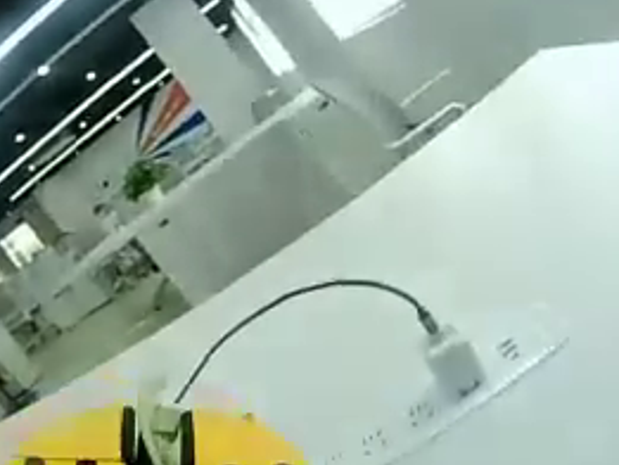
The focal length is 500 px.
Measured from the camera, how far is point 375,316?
0.552 meters

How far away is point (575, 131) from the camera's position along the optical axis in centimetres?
57.3

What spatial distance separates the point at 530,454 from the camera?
27.9 centimetres

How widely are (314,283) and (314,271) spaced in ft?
0.136

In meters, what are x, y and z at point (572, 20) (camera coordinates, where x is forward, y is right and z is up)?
(1.309, 0.857, 0.601)

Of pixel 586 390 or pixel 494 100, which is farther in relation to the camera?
pixel 494 100

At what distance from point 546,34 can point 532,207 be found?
4.233ft

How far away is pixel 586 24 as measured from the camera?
1.259m

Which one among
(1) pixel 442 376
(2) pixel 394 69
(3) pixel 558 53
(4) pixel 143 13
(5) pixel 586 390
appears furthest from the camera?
(4) pixel 143 13

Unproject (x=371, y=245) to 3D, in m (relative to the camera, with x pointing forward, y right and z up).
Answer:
(0.725, 0.090, -0.020)

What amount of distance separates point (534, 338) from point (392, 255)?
12.07 inches

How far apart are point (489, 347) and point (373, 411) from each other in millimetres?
111

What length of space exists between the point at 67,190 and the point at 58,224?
0.352 m

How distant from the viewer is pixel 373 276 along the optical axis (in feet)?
2.096

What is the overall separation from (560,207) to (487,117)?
1.293ft

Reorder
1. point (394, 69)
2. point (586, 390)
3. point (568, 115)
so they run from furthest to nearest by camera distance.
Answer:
point (394, 69)
point (568, 115)
point (586, 390)

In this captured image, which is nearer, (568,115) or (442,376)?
(442,376)

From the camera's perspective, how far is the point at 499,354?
37.8cm

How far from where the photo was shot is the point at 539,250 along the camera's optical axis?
45.1 centimetres

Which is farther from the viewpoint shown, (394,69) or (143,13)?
(143,13)

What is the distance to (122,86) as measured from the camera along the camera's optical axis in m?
4.875

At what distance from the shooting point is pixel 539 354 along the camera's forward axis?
34.7 centimetres

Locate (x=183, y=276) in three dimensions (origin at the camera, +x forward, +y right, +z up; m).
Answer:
(2.815, -0.711, -0.258)
